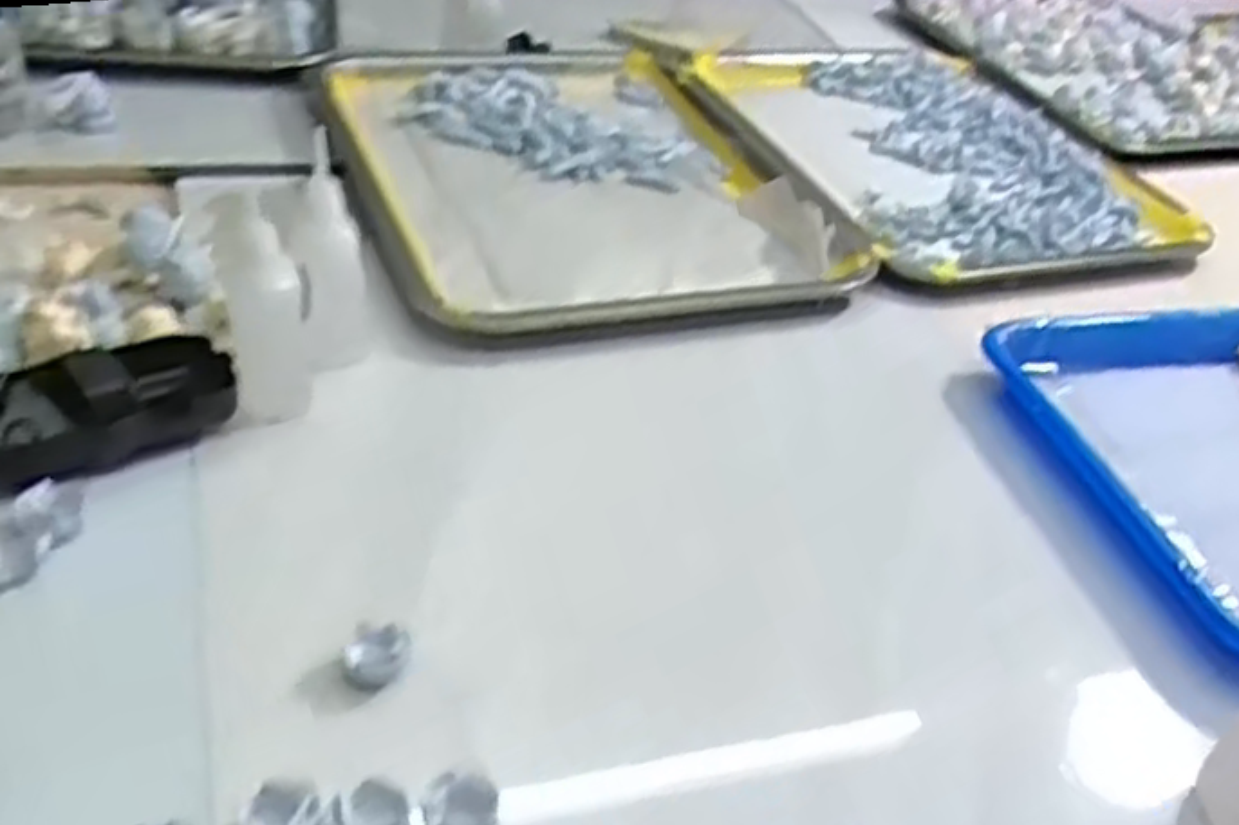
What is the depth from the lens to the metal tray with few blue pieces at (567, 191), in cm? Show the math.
Edges: (390, 269), (875, 251)
True size across the view ≈ 29.9 cm
Apparent size = sqrt((875 - 390)^2 + (269 - 251)^2) = 485 px
Focal length ≈ 1170 px
Depth = focal length * true size / apparent size = 1170 * 29.9 / 485 = 72.1 cm
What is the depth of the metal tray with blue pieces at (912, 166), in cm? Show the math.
Edges: (678, 70), (1212, 240)
True size across the view ≈ 39.8 cm
Apparent size = sqrt((1212 - 678)^2 + (240 - 70)^2) = 560 px
Depth = focal length * true size / apparent size = 1170 * 39.8 / 560 = 83.2 cm
